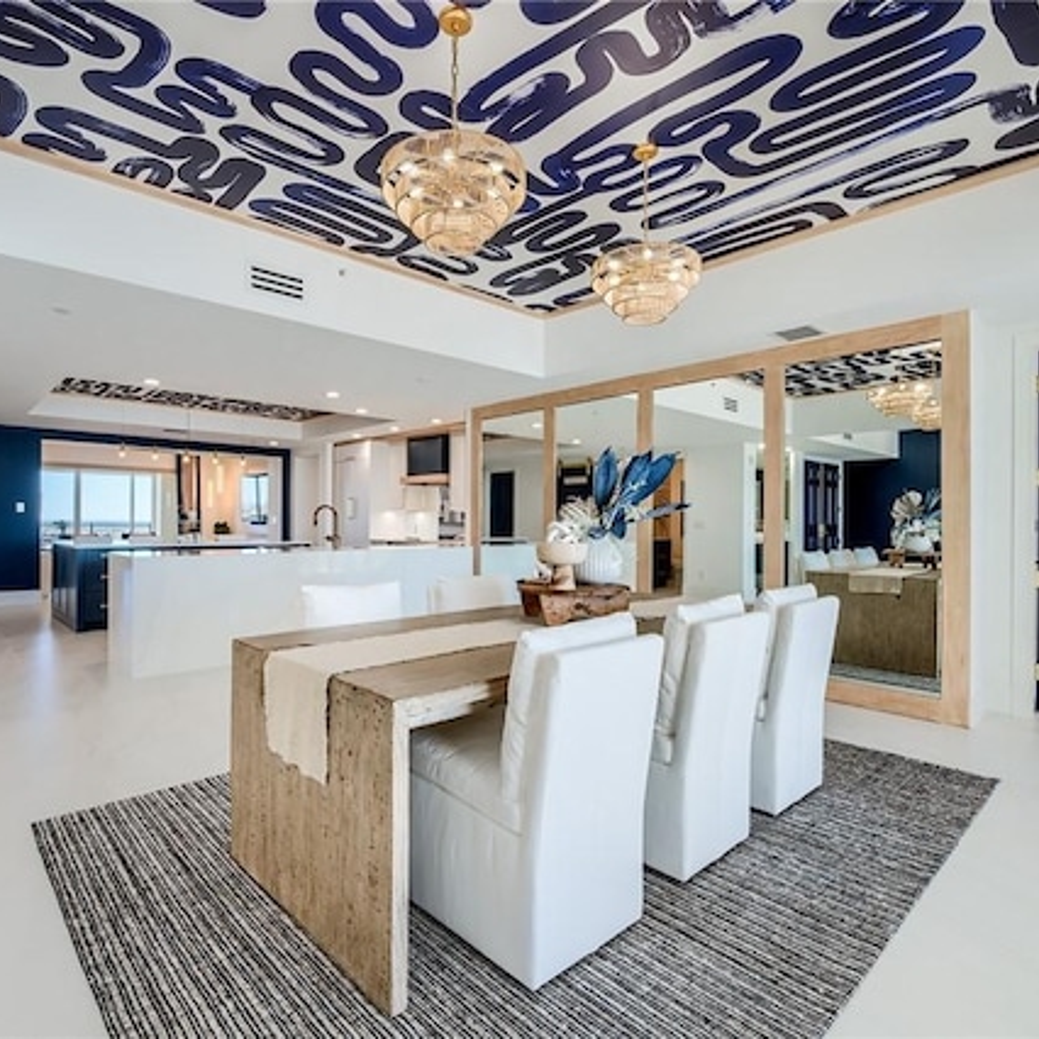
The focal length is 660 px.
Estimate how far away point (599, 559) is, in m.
2.91
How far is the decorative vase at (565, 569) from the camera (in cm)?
277.3
